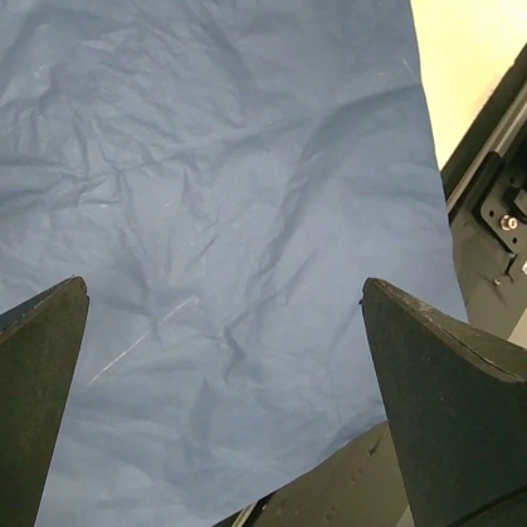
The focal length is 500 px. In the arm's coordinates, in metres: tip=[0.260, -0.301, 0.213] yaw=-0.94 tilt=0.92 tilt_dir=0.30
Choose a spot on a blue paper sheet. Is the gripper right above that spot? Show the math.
Blue paper sheet: pixel (171, 112)
Spot straight below the gripper: (112, 250)
Error right in the image ≈ 0.040 m
Error up in the image ≈ 0.094 m
Image right, in the arm's axes = (cos(yaw), sin(yaw)) = (cos(-0.94), sin(-0.94)) = (0.590, -0.808)
Image up, in the arm's axes = (-sin(yaw), cos(yaw)) = (0.808, 0.590)
Move = error right · image right + error up · image up = 0.040 · (0.590, -0.808) + 0.094 · (0.808, 0.590) = (0.100, 0.023) m
New position = tip + move = (0.260, -0.301) + (0.100, 0.023) = (0.360, -0.278) m
Length of the move = √(0.100² + 0.023²) = 0.103 m
Lined up (within 0.02 m)? 0.103 ≥ 0.02, so no
